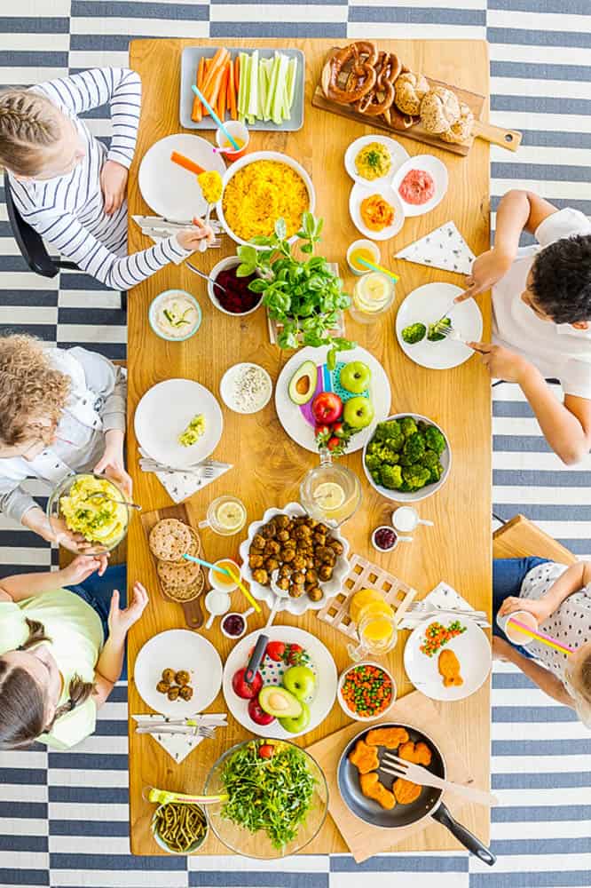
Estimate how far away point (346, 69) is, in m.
2.090
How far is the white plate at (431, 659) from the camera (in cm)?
205.9
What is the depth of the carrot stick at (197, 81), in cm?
209.8
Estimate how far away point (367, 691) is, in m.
2.018
